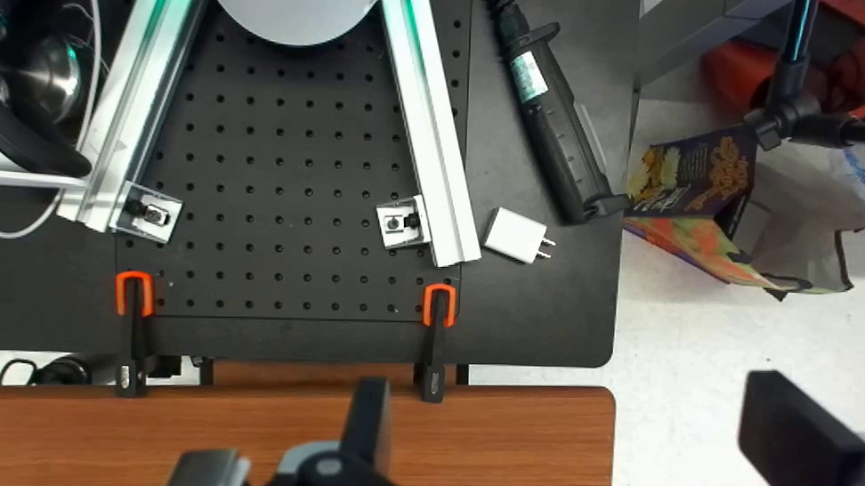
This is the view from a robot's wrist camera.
Question: How far from the camera would you say the black perforated board is?
A) 57.9 cm B) 109.0 cm
Answer: A

Question: What does the white charger measure across?
A) 8.8 cm B) 5.2 cm C) 14.9 cm
Answer: B

